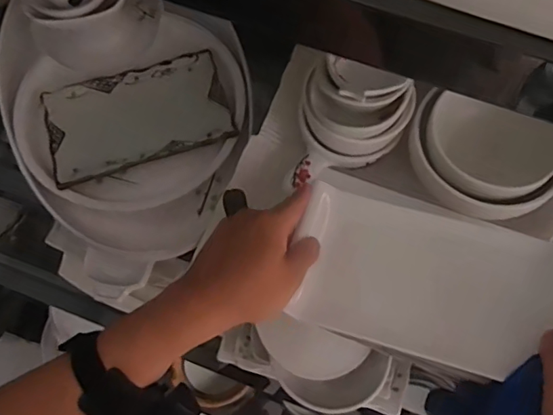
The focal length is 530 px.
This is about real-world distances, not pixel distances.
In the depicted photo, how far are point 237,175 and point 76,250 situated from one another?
0.496 meters

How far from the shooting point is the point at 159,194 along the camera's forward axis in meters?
0.585

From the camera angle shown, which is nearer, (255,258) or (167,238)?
(255,258)

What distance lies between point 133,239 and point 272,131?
7.54 inches

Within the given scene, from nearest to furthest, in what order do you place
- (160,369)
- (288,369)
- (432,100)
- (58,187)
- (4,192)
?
1. (160,369)
2. (432,100)
3. (58,187)
4. (288,369)
5. (4,192)

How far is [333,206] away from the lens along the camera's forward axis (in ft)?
1.581

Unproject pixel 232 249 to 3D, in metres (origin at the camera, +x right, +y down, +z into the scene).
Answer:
(-0.034, 0.033, 0.411)

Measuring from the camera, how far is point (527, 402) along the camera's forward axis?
408 mm

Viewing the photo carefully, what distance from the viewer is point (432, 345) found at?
1.412 ft

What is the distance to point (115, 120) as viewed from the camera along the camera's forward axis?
2.006ft

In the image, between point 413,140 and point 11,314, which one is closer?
point 413,140

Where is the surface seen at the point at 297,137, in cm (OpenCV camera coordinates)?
(2.4, -7.8, 58.5)

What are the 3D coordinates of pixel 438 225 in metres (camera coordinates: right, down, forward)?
(0.144, 0.016, 0.466)

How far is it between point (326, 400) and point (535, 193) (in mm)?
439

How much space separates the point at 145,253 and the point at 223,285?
0.208 meters

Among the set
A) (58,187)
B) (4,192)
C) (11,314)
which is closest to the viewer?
(58,187)

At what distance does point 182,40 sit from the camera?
2.162 feet

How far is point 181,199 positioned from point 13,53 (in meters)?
0.284

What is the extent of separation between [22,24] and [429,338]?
23.61 inches

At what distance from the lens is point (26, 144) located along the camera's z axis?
0.599m

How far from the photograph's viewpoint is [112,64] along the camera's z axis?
659 mm

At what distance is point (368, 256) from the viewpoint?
1.507 ft

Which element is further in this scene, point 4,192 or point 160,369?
point 4,192
